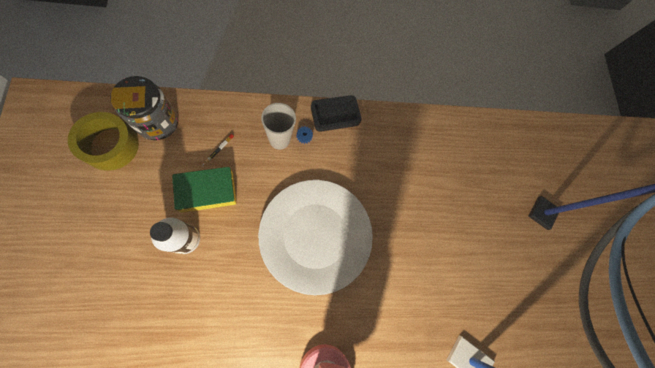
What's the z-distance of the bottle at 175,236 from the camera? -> 0.522 m
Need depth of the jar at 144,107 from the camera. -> 0.571 m
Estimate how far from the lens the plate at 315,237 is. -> 0.657 m
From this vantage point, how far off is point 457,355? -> 0.621 m
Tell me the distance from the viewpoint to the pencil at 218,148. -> 0.676 m
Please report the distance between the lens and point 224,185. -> 0.629 m
